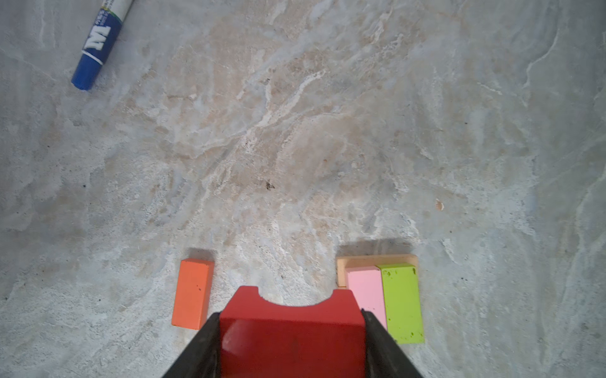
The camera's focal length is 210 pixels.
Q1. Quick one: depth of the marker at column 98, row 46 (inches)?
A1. The marker at column 98, row 46 sits about 9.3 inches away.

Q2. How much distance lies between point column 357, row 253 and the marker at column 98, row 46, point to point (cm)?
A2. About 35.4 centimeters, straight-line.

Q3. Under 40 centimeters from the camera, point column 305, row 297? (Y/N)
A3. Y.

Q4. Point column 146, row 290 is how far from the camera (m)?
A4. Approximately 0.228 meters.

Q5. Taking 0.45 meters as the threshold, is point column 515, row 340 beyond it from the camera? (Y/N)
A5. N.

